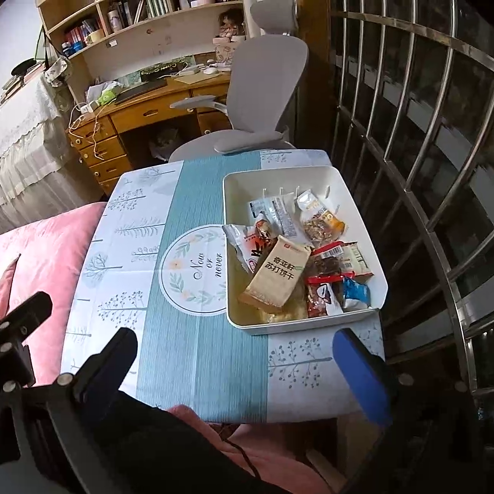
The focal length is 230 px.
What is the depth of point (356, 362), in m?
0.087
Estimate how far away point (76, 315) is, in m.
0.443
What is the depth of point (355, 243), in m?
0.399
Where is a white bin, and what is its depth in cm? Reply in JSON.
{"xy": [364, 244], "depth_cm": 36.8}
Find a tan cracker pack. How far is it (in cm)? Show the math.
Location: (274, 276)
Edge pixels: (260, 264), (295, 287)
Span in pixels = √((295 - 260)² + (287 - 264)²) = 42 px
Real span ≈ 6.2 cm
Distance = focal length · real span / span in pixels = 230 · 6.2 / 42 = 34.0 cm
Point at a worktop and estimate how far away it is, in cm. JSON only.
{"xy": [196, 365], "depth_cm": 36.9}
